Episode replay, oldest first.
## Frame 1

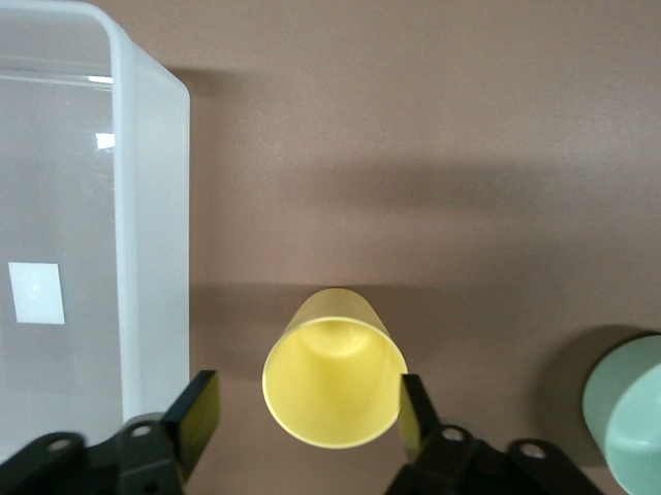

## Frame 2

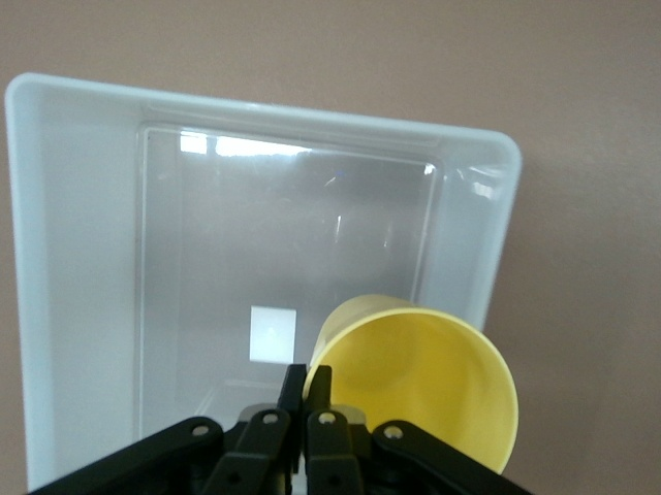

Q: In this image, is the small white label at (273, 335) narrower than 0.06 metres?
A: Yes.
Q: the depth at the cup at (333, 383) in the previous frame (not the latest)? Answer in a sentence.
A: Along the camera's viewing axis, the cup at (333, 383) in the previous frame (not the latest) is 0.273 metres out.
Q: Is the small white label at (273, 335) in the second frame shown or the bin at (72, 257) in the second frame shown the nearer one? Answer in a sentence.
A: Of the bin at (72, 257) in the second frame shown and the small white label at (273, 335) in the second frame shown, the one nearer the lens is the bin.
